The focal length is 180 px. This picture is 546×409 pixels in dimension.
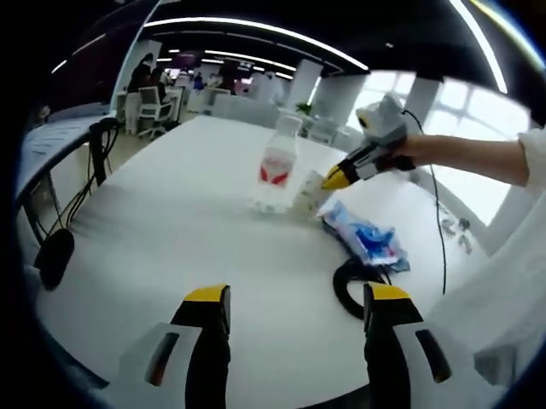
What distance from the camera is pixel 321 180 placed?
1.050 feet

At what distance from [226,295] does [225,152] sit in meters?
0.501

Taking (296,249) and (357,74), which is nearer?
(296,249)

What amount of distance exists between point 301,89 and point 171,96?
3.838m

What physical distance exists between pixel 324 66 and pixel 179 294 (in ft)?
21.154

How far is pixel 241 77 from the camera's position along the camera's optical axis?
2494 millimetres

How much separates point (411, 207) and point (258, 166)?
0.748 metres

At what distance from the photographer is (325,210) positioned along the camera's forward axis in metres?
0.425

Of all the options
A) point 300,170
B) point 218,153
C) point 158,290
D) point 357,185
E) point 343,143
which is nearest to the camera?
point 158,290

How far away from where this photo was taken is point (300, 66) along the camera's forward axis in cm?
429.2

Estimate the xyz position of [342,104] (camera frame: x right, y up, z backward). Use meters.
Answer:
(1.470, 2.999, -4.365)

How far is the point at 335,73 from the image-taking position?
4.679 m

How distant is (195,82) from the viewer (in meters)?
3.306

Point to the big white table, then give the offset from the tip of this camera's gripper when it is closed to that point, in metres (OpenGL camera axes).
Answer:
[171, 231], offset (-0.174, 0.019, -0.099)

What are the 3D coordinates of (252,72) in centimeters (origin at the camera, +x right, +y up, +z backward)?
(-67.3, 246.4, -249.0)

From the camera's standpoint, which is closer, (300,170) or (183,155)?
(183,155)

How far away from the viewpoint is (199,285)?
0.593ft

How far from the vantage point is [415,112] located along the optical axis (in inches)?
88.78
